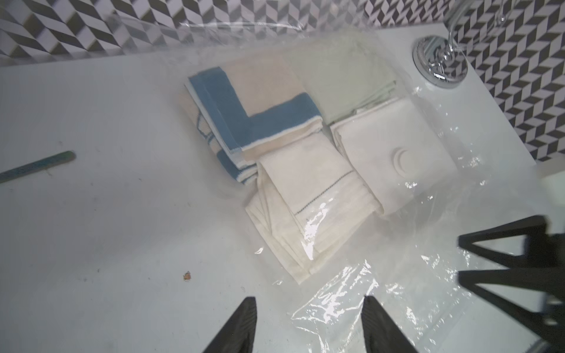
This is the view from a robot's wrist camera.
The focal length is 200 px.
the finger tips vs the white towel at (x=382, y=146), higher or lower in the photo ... lower
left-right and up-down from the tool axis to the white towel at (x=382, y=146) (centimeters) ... 17.7 right / 2.8 down
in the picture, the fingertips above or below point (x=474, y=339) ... above
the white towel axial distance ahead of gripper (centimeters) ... 31.2
